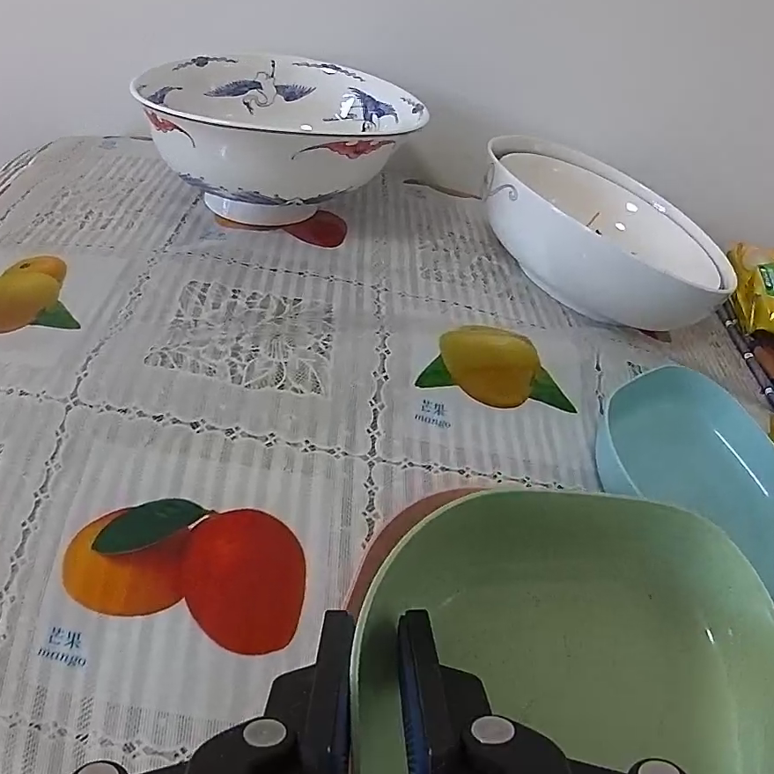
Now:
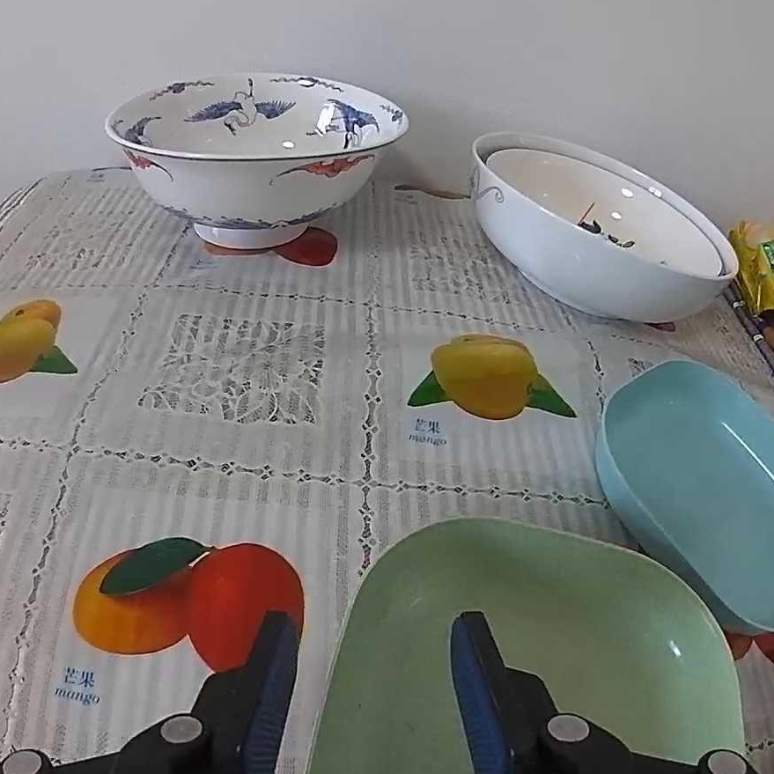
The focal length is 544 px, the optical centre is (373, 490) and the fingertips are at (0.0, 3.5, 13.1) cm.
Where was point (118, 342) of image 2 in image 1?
[124, 301]
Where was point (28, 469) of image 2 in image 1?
[23, 420]
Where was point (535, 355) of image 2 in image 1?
[539, 349]
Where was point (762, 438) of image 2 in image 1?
[753, 448]
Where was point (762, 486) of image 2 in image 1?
[751, 493]
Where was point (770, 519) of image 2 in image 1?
[759, 524]
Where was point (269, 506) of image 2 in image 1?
[273, 473]
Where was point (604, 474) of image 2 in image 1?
[603, 467]
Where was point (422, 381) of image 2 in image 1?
[429, 364]
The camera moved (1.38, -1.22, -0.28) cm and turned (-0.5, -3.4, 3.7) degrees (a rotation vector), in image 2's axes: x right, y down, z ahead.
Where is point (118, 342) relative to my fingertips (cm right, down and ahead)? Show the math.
Match in image 1: (124, 301)
Lens distortion: too large to triangulate
Estimated depth: about 24.0 cm
Right of the camera: about -12.6 cm
Down from the camera: about -7.3 cm
From the fingertips = (right, down, depth) - fingertips = (-12.6, -7.3, 24.0) - (0.0, 3.5, 13.1) = (-12.6, -10.8, 10.9) cm
Is that point where the fingertips would close? no
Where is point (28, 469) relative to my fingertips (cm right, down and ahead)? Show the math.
Match in image 1: (23, 420)
Lens distortion: noticeable, but triangulation still works here
With the camera's turn undone = (23, 420) rotated by (0.5, 3.4, -3.7) degrees = (63, 439)
Parallax in x = 63 - 28 = 35 px
Pixels from centre = 63 - 373 = -310 px
Depth = (focal length * move right - pixels from centre * move ahead) / parallax = (544 * 1.38 - (-310) * (-0.28)) / 35 = (750.72 - 86.8) / 35 = 663.92 / 35 = 19.0 cm
Right of the camera: about -14.1 cm
Down from the camera: about -0.9 cm
From the fingertips = (right, down, depth) - fingertips = (-14.1, -0.9, 19.0) - (0.0, 3.5, 13.1) = (-14.1, -4.4, 5.9) cm
Is that point where the fingertips would close? no
